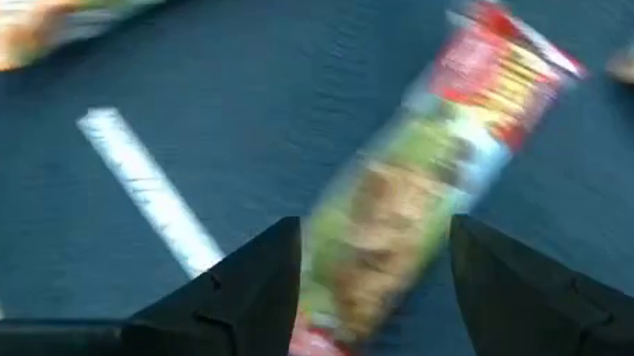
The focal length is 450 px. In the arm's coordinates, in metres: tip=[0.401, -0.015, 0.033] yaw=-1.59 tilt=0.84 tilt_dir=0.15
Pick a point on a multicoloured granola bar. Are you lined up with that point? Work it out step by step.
Multicoloured granola bar: at (430, 183)
Spot straight below the gripper: (387, 261)
Gap right in the picture ≈ 0.015 m
Gap up in the picture ≈ 0.021 m
Picture right, in the arm's axes = (cos(yaw), sin(yaw)) = (cos(-1.59), sin(-1.59)) = (-0.019, -1.000)
Picture up, in the arm's axes = (-sin(yaw), cos(yaw)) = (1.000, -0.019)
Move = gap right · picture right + gap up · picture up = 0.015 · (-0.019, -1.000) + 0.021 · (1.000, -0.019) = (0.021, -0.015) m
Goal = tip + move = (0.401, -0.015) + (0.021, -0.015) = (0.422, -0.030) m
Length of the move = √(0.021² + (-0.015)²) = 0.026 m
Lined up (within 0.02 m)? 0.026 ≥ 0.02, so no
